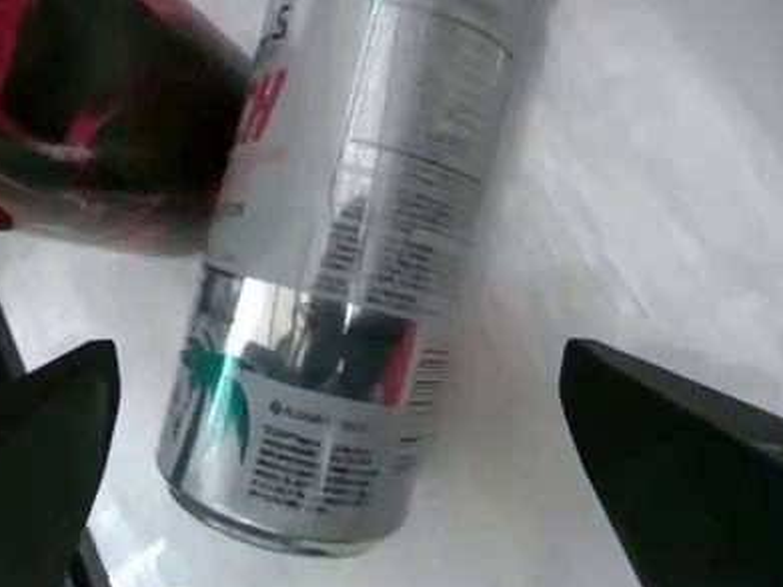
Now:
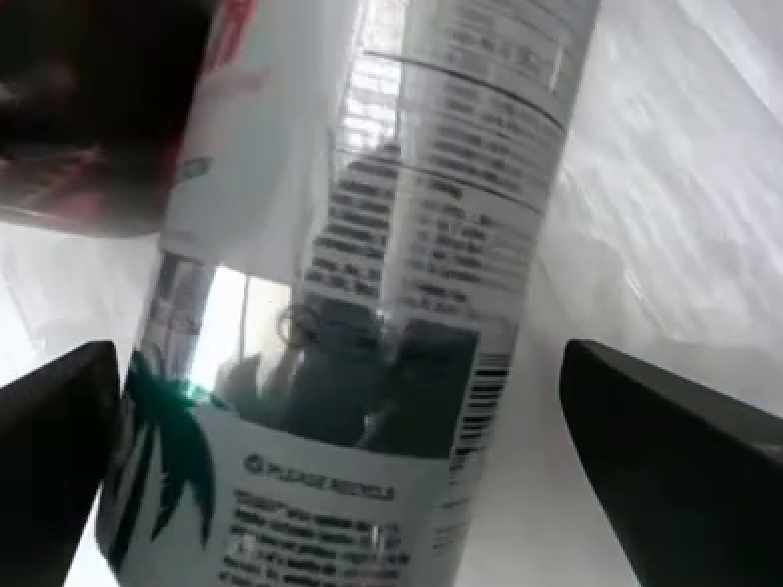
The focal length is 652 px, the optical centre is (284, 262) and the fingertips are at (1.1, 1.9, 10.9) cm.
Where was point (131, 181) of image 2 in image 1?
[176, 217]
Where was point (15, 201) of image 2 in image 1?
[106, 232]
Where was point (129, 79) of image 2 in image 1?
[190, 147]
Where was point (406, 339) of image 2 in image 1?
[376, 326]
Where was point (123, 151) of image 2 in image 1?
[174, 196]
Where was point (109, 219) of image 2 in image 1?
[164, 244]
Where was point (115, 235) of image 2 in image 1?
[167, 255]
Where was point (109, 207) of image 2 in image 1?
[164, 235]
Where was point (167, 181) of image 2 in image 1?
[208, 217]
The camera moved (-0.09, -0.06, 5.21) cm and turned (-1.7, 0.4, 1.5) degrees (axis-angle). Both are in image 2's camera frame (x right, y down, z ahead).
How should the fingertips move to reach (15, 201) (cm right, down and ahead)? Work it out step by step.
In image 1: (106, 232)
Lens distortion: small
With the camera's turn undone = (106, 232) rotated by (1.7, -0.4, -1.5) degrees = (100, 217)
Parallax in x = 100 - 15 = 85 px
Pixels from centre = 100 - 284 = -184 px
Depth = (focal length · move right - pixels from centre · move ahead) / parallax = (652 · (-0.09) - (-184) · 5.21) / 85 = (-58.68 - (-958.64)) / 85 = 899.96 / 85 = 10.6 cm
Right of the camera = (x - centre x) · depth / focal length = (15 - 284) · 10.6 / 652 = -4.4 cm
Down from the camera = (y - centre y) · depth / focal length = (201 - 262) · 10.6 / 652 = -1.0 cm
Offset = (right, down, depth) - fingertips = (-4.4, -1.0, 10.6) - (1.1, 1.9, 10.9) = (-5.5, -2.9, -0.3) cm
Between the fingers? no
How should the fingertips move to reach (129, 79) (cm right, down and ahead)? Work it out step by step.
In image 1: (190, 147)
Lens distortion: small
With the camera's turn undone = (190, 147) rotated by (1.7, -0.4, -1.5) degrees = (182, 129)
Parallax in x = 182 - 129 = 53 px
Pixels from centre = 182 - 284 = -102 px
Depth = (focal length · move right - pixels from centre · move ahead) / parallax = (652 · (-0.09) - (-102) · 5.21) / 53 = (-58.68 - (-531.42)) / 53 = 472.74 / 53 = 8.9 cm
Right of the camera = (x - centre x) · depth / focal length = (129 - 284) · 8.9 / 652 = -2.1 cm
Down from the camera = (y - centre y) · depth / focal length = (79 - 262) · 8.9 / 652 = -2.5 cm
Offset = (right, down, depth) - fingertips = (-2.1, -2.5, 8.9) - (1.1, 1.9, 10.9) = (-3.2, -4.4, -2.0) cm
Between the fingers? no
